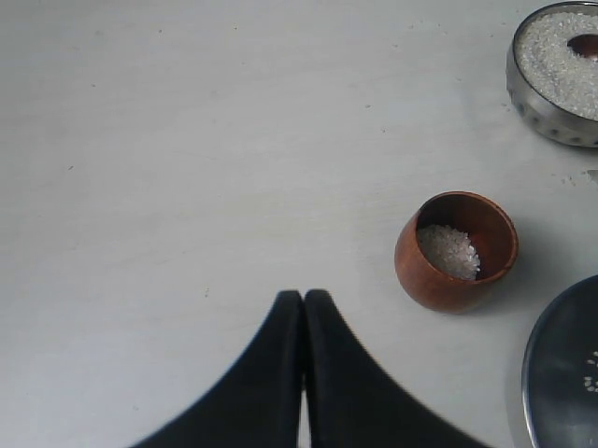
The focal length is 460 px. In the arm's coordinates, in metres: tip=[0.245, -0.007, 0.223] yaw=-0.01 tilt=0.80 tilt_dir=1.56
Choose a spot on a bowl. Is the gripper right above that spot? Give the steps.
Bowl: at (553, 119)
Going straight down, the gripper lands at: (299, 386)
Offset right in the picture ≈ 0.207 m
Offset up in the picture ≈ 0.201 m
Picture right, in the arm's axes = (cos(yaw), sin(yaw)) = (cos(-0.01), sin(-0.01)) = (1.000, -0.010)
Picture up, in the arm's axes = (-sin(yaw), cos(yaw)) = (0.010, 1.000)
Move = offset right × picture right + offset up × picture up = 0.207 × (1.000, -0.010) + 0.201 × (0.010, 1.000) = (0.209, 0.199) m
New position = tip + move = (0.245, -0.007) + (0.209, 0.199) = (0.454, 0.192) m
Length of the move = √(0.209² + 0.199²) = 0.289 m
Lined up (within 0.02 m)? 0.289 ≥ 0.02, so no
